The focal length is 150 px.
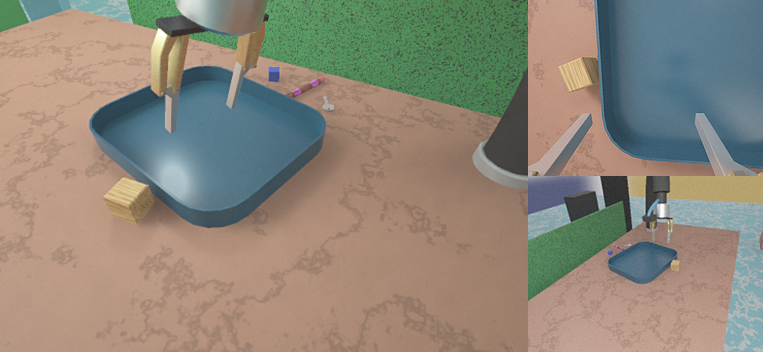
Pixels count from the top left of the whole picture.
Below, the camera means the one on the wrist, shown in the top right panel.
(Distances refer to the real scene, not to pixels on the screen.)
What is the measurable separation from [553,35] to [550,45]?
1.6 cm

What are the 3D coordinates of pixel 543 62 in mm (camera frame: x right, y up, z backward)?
(-160, 41, -254)

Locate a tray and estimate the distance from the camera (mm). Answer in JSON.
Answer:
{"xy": [711, 58], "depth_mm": 196}

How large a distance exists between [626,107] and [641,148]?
0.065 meters

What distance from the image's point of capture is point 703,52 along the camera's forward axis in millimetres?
197

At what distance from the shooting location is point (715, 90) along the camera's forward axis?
20.1cm

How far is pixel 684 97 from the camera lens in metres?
0.212

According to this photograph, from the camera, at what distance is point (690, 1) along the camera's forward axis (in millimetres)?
190

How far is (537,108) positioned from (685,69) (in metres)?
0.253

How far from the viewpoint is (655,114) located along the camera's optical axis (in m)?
0.226

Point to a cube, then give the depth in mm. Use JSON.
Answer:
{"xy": [580, 73], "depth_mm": 202}

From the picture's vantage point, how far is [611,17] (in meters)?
0.215

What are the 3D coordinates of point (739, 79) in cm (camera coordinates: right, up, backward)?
(12.6, 1.2, -19.3)

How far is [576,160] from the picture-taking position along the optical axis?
0.273m

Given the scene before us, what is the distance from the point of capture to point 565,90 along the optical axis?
0.834 feet
